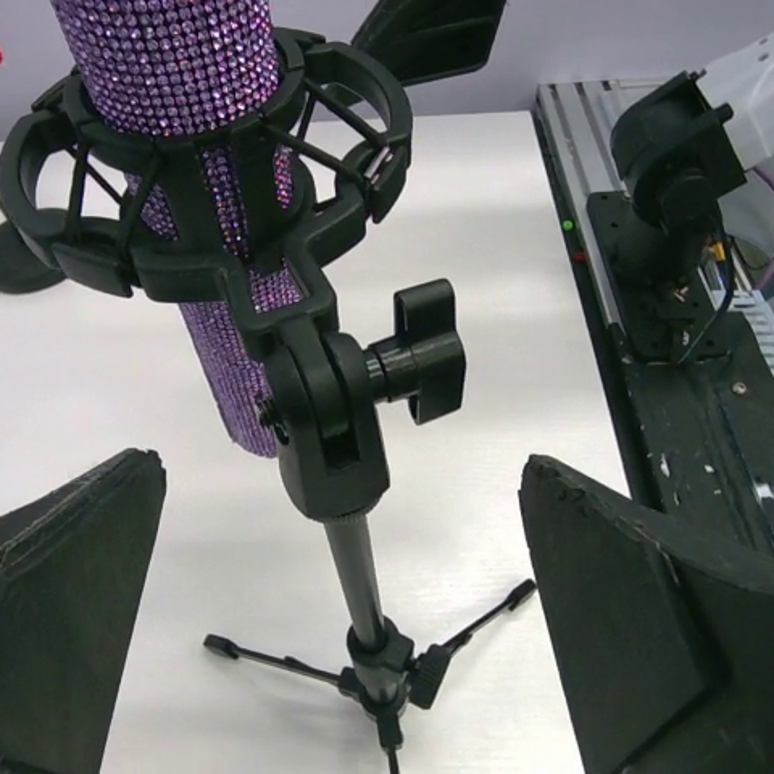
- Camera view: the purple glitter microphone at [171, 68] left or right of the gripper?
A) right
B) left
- B
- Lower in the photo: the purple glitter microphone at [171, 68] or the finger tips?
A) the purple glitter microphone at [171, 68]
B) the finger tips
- B
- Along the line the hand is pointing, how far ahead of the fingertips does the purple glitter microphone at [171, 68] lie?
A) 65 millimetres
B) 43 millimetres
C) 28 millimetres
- B
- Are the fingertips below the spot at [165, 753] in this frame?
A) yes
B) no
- B
